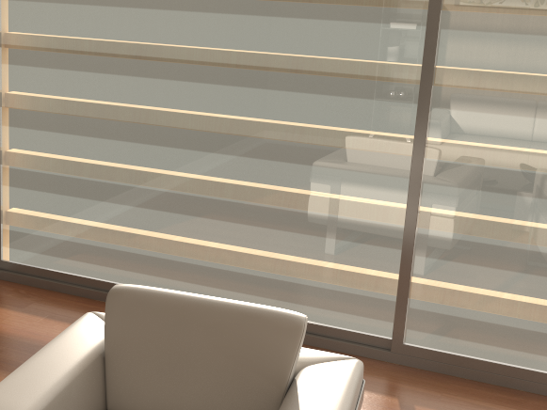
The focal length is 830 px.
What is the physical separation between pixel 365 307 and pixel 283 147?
2.65 feet

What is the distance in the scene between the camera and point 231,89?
377 cm

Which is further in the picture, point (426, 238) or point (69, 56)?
point (69, 56)

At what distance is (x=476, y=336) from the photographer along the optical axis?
12.0 ft

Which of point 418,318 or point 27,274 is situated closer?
point 418,318

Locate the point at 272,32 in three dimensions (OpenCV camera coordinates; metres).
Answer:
(0.00, -0.76, 3.65)

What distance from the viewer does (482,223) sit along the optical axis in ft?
11.6

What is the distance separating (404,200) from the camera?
12.0 ft

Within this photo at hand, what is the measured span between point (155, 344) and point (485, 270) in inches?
68.6

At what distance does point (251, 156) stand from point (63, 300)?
4.11 feet

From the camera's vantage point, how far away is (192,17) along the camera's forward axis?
12.3 feet

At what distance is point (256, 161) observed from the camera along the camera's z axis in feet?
12.5

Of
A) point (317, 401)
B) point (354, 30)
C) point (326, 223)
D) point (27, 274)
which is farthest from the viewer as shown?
point (27, 274)

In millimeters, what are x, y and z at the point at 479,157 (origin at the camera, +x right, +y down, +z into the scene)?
(833, -195, 3485)

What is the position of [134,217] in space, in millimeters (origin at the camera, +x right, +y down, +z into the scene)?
(-687, 63, 4079)

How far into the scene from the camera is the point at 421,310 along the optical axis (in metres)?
3.71

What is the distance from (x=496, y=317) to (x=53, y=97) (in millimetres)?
2304

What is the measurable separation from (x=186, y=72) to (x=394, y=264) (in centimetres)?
127

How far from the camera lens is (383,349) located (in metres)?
3.82

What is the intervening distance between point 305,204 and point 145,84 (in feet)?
3.10

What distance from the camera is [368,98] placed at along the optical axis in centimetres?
359

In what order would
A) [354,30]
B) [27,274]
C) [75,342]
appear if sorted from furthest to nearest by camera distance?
[27,274] → [354,30] → [75,342]

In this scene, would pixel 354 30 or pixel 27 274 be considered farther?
pixel 27 274
